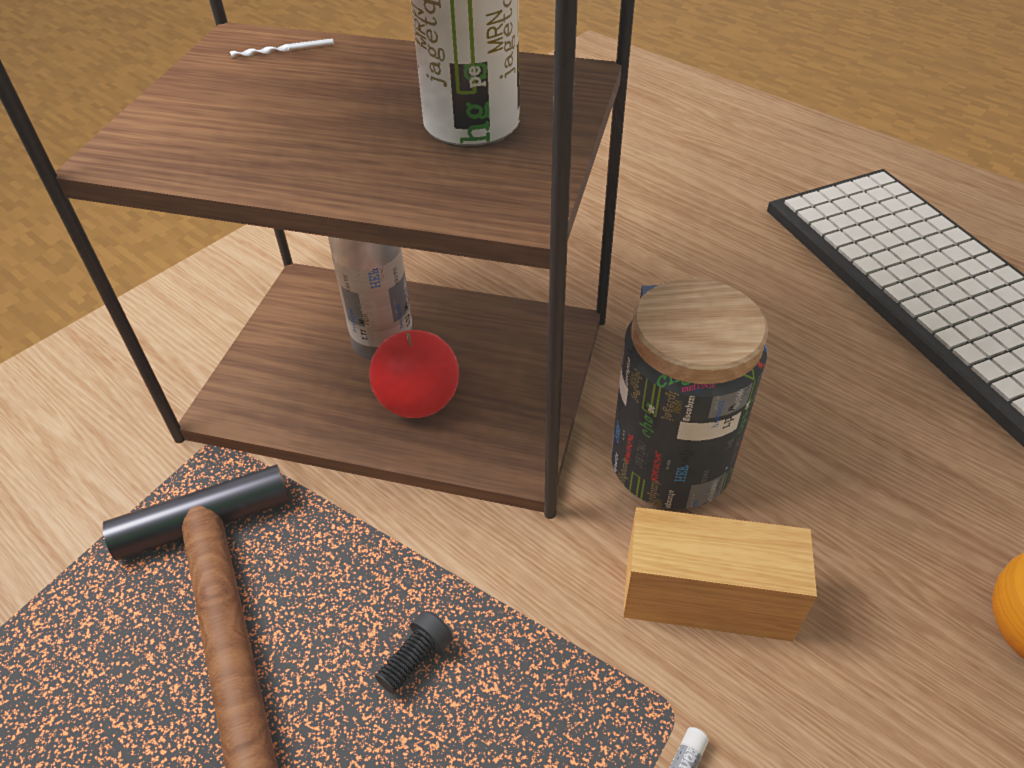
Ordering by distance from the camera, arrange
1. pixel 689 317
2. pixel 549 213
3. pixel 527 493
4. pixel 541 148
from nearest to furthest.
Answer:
pixel 549 213, pixel 541 148, pixel 689 317, pixel 527 493

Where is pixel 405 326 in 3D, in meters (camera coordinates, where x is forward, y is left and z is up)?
(0.614, 0.080, 0.043)

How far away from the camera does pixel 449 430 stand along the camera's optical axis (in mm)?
576

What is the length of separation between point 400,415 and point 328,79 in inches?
8.66

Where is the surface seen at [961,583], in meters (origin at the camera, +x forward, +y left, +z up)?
(0.503, -0.275, -0.122)

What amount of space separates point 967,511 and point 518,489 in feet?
0.96

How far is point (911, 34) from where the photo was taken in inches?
113.29

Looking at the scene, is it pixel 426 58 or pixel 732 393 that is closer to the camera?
pixel 426 58

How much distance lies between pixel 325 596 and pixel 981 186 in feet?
2.31

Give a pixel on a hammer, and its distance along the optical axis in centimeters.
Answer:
(214, 596), 47.7 centimeters

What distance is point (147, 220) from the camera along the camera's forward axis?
2.21 meters

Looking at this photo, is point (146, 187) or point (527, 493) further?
point (527, 493)

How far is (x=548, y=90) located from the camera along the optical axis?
483mm

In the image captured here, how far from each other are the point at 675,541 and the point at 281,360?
33.0 cm

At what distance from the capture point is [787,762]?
0.43m

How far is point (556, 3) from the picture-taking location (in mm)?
297

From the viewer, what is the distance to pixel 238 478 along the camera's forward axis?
0.54m

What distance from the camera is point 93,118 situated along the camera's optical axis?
2579mm
